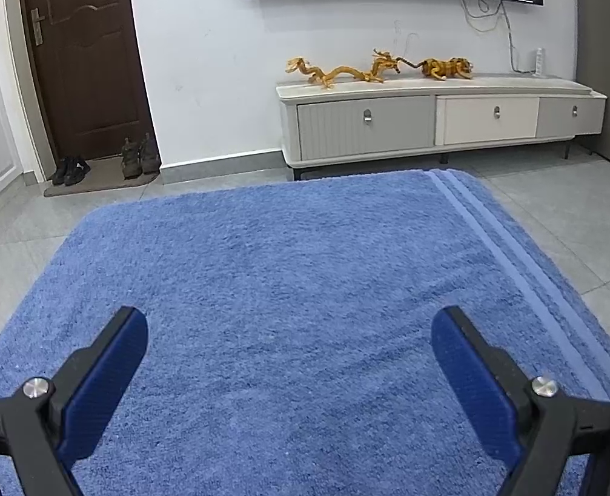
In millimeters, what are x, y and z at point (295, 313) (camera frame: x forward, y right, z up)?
(320, -8, -57)

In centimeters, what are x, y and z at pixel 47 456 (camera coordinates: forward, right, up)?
(4.8, -4.6, -4.0)

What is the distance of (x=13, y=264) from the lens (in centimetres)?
125.0

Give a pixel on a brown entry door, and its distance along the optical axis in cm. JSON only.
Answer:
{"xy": [81, 20], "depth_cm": 165.0}

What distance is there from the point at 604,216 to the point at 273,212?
58.57 inches

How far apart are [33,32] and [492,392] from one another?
273.0cm

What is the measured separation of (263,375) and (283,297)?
88 mm

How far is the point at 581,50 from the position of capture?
1.529 metres

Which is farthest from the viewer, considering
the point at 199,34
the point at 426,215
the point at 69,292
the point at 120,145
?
the point at 120,145

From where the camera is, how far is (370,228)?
1.371ft

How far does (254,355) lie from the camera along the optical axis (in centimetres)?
28.4

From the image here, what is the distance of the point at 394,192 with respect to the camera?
1.571ft

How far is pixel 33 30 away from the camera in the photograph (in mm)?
1598

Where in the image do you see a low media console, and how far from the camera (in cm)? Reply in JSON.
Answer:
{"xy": [441, 120], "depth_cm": 144.1}

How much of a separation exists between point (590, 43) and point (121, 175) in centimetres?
285.3

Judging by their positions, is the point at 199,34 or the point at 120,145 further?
the point at 120,145

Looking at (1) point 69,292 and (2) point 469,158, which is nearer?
(1) point 69,292

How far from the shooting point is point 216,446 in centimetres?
21.9

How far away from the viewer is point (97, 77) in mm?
1874
